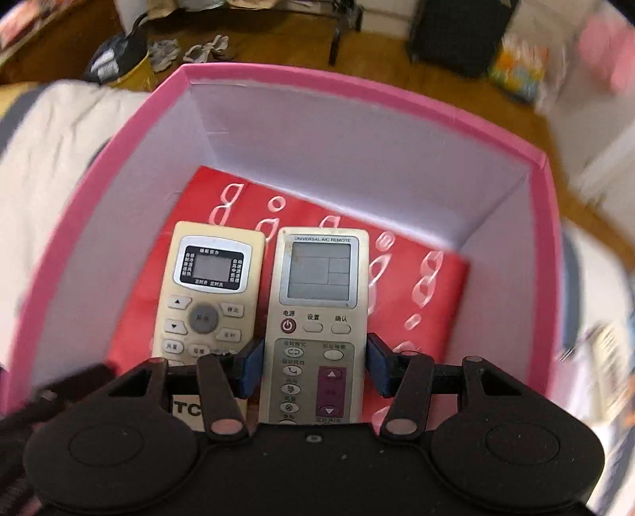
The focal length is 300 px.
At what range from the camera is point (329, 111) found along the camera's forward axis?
0.511 feet

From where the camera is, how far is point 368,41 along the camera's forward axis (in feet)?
3.266

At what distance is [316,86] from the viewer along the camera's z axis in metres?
0.143

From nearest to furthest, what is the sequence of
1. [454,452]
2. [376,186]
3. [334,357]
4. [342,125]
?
1. [454,452]
2. [334,357]
3. [342,125]
4. [376,186]

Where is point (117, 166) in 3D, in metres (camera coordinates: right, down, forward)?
(-0.113, -0.062, 0.134)

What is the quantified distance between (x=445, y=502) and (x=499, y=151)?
0.161m

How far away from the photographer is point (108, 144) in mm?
122

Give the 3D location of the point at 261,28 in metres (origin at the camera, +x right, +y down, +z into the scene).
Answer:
(-0.244, -1.127, 0.994)

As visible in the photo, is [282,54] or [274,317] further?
[282,54]

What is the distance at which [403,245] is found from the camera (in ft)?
0.602

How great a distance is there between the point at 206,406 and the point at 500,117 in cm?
131.7

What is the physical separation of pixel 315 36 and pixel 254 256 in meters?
1.314

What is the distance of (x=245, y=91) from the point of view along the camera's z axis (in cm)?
15.7

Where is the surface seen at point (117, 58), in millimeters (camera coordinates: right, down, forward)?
(-548, -597, 515)

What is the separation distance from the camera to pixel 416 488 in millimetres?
39

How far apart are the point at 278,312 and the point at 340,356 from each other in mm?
33

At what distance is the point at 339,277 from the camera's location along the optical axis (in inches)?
5.30

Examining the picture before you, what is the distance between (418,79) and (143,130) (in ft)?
3.781

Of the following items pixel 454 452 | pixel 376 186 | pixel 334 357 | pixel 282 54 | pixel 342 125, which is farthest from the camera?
pixel 282 54

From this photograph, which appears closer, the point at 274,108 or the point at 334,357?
the point at 334,357

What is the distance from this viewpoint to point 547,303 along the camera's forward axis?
0.304 feet

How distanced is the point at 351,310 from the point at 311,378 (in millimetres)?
35
